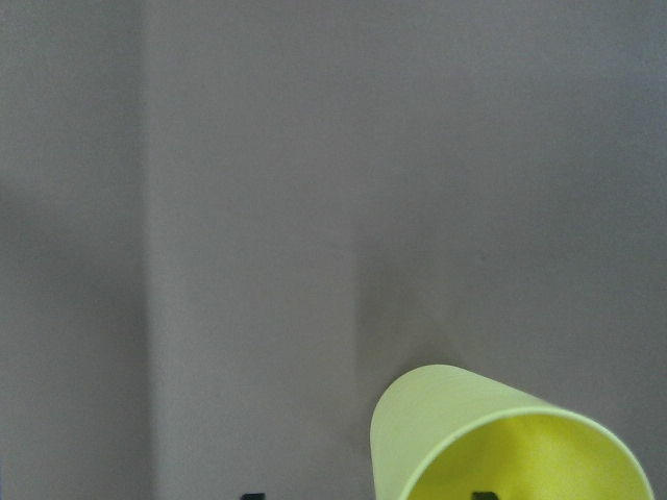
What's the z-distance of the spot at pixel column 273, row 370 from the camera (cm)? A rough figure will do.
21

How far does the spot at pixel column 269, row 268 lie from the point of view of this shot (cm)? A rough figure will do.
20

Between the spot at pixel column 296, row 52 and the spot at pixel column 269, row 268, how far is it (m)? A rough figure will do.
0.09

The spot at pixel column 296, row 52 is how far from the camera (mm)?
201

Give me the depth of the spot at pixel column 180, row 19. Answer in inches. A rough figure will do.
8

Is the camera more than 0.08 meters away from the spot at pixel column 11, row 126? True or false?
true

